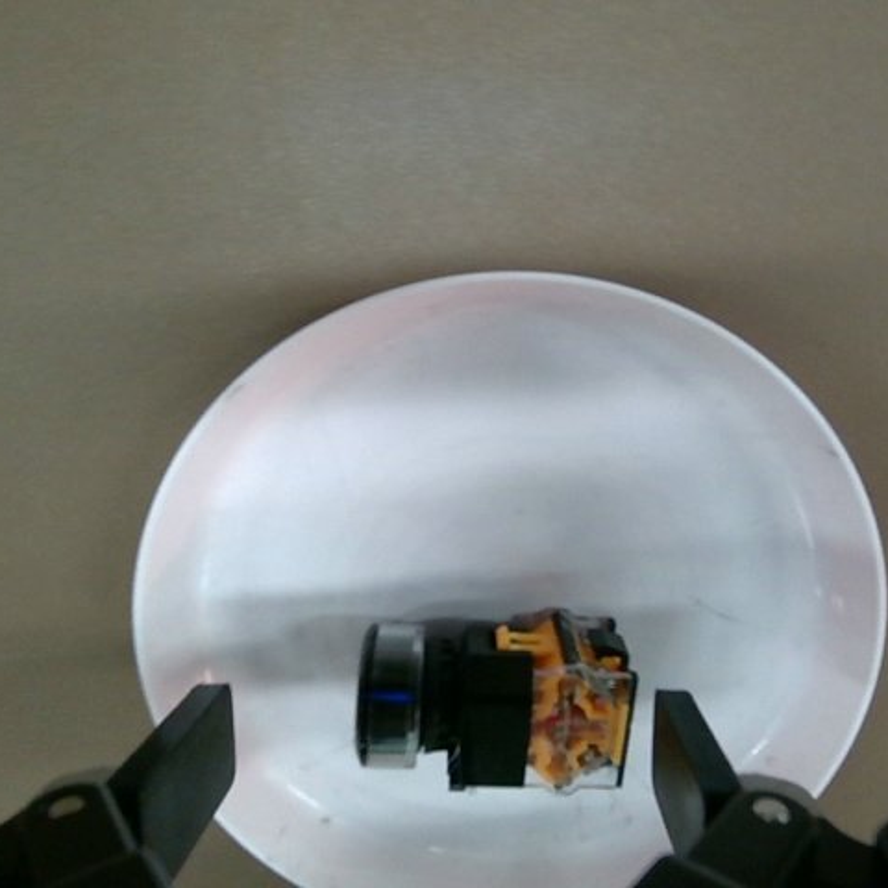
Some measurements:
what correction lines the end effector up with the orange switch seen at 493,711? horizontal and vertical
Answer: right: 1.0 centimeters; down: 0.3 centimeters
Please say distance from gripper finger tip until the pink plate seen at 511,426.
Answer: 6.8 centimeters
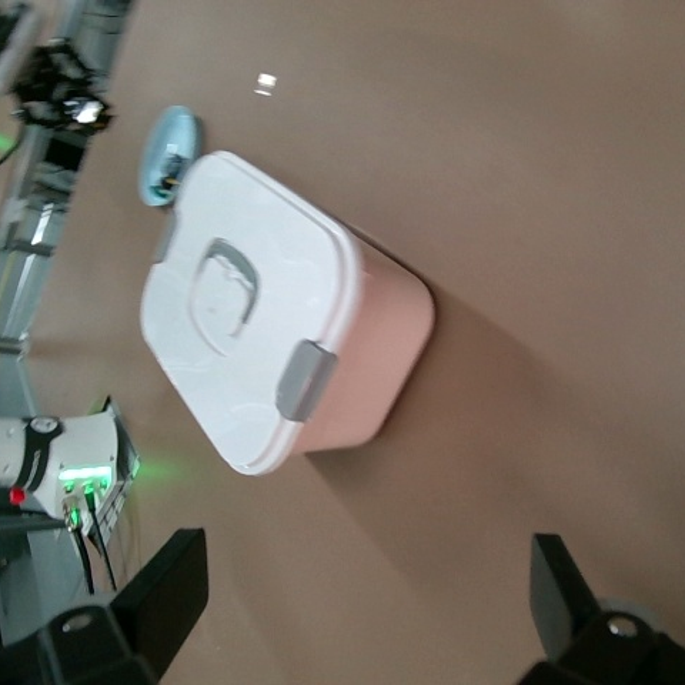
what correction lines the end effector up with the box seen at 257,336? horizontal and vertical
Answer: left: 12.4 centimeters; up: 2.8 centimeters
